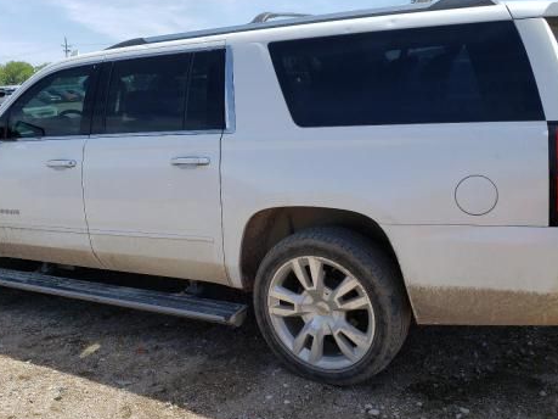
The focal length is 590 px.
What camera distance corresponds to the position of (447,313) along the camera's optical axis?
9.86 feet

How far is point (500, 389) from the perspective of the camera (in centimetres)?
320

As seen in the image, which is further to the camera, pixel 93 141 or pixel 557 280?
pixel 93 141

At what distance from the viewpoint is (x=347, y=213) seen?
3235 mm

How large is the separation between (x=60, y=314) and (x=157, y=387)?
1.51 meters

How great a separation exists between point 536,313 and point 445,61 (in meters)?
1.27

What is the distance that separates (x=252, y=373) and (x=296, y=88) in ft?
5.41

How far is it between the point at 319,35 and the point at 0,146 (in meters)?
2.62

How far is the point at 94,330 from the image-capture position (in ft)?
13.6

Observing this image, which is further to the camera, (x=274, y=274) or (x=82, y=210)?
(x=82, y=210)

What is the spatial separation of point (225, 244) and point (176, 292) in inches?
36.4

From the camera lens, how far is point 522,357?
352 centimetres

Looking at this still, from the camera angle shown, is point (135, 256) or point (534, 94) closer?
point (534, 94)

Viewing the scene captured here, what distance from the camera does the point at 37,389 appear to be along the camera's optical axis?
3363 millimetres

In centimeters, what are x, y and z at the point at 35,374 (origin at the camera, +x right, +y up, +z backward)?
(-146, -99, -353)

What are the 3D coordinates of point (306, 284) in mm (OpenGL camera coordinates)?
(152, -409, -3275)

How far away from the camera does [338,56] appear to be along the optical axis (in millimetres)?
3171

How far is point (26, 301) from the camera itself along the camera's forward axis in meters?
4.80

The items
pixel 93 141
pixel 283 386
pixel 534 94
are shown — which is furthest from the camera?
pixel 93 141

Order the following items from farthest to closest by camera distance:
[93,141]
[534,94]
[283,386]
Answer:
[93,141] > [283,386] > [534,94]

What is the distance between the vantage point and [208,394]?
3.27 metres

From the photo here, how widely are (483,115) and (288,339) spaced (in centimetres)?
158

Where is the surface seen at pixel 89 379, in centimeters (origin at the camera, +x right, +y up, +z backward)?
(-111, -99, -346)
